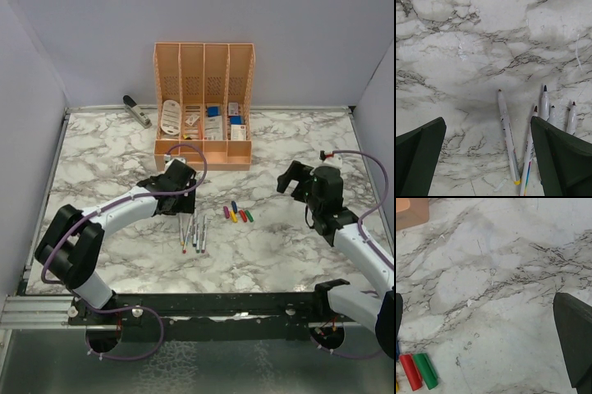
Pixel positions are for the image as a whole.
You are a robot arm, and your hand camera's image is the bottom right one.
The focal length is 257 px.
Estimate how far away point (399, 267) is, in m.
0.329
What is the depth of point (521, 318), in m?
0.268
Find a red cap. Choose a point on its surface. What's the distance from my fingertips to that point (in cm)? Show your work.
Where the fingertips would meet: pixel (477, 298), depth ≈ 14.9 cm
Red cap: pixel (410, 371), depth ≈ 28.5 cm
Ahead = object depth - fingertip depth = 28.5 - 14.9 = 13.6 cm
Right of the fingertips ≈ -8.1 cm
Down from the fingertips ≈ 9.9 cm
Straight-line distance = sqrt(ahead^2 + right^2 + down^2) = sqrt(13.6^2 + (-8.1)^2 + 9.9^2) = 18.7 cm
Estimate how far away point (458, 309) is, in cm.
29.2
